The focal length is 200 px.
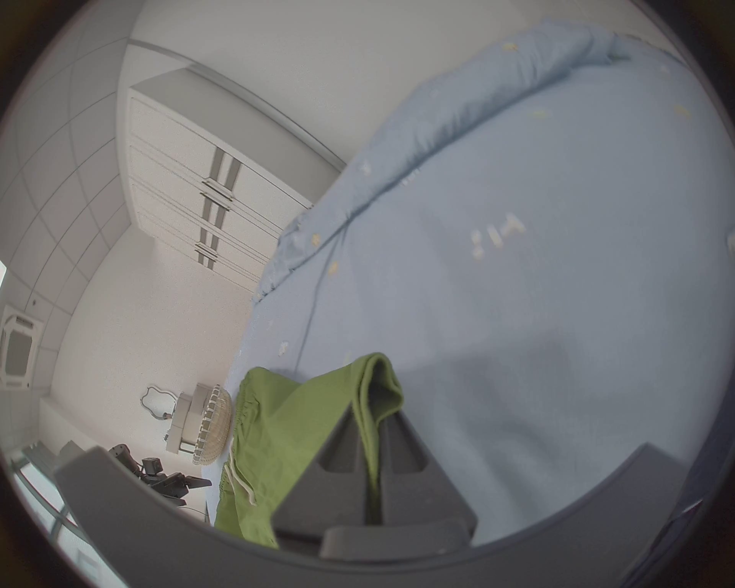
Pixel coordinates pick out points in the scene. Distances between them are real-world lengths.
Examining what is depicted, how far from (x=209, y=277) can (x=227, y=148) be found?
1680mm

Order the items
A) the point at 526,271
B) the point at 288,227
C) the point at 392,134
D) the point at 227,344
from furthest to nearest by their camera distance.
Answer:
1. the point at 227,344
2. the point at 288,227
3. the point at 392,134
4. the point at 526,271

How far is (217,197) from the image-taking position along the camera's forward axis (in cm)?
103.2

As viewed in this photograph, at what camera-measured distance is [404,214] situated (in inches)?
11.08

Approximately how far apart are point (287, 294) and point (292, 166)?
0.897 metres

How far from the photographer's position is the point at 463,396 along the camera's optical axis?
0.113m

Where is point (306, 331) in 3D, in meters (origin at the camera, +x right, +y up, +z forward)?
(-0.108, -0.066, 0.341)

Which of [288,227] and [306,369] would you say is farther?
[288,227]

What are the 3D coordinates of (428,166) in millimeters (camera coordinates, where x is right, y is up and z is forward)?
(109, 226, 304)

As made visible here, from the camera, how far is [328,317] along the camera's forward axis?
30.3 centimetres

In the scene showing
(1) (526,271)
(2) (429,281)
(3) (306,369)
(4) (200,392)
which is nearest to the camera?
(1) (526,271)

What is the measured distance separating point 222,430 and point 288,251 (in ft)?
1.978

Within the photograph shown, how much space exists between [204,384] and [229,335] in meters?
0.845

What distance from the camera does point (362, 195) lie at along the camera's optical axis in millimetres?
410

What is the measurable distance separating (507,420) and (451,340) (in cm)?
6.8

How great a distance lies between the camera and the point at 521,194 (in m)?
0.142

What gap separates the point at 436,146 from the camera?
0.299 meters

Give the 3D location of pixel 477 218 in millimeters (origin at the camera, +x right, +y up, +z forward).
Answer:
(109, 75, 172)

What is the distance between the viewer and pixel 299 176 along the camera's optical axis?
102.8 cm

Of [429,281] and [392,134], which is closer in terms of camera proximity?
[429,281]

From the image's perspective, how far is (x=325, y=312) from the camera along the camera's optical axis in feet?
1.047

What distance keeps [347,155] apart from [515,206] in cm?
144.8

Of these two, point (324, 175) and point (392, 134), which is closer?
point (392, 134)
